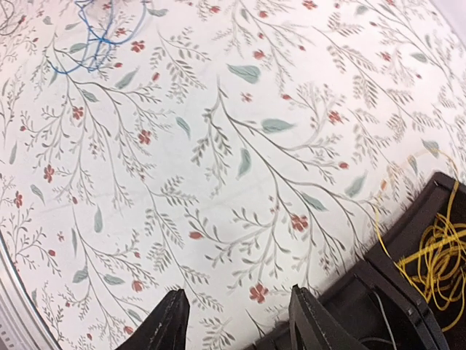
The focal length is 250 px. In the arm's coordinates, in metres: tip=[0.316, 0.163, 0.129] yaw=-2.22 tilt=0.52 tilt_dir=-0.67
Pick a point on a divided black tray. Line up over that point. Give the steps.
Divided black tray: pixel (408, 240)
Spot straight below the gripper: (235, 244)
Offset right in the image ≈ 0.149 m
Offset up in the image ≈ -0.003 m
Image right, in the arm's axes = (cos(yaw), sin(yaw)) = (cos(-2.22), sin(-2.22)) = (-0.605, -0.797)
Image up, in the arm's axes = (-sin(yaw), cos(yaw)) = (0.797, -0.605)
Move = offset right × image right + offset up × image up = 0.149 × (-0.605, -0.797) + (-0.003) × (0.797, -0.605) = (-0.093, -0.117) m
Target = tip + move = (0.316, 0.163) + (-0.093, -0.117) = (0.223, 0.046) m
Length of the move = √((-0.093)² + (-0.117)²) = 0.149 m
Lined up before moving (within 0.02 m)? 0.149 ≥ 0.02, so no
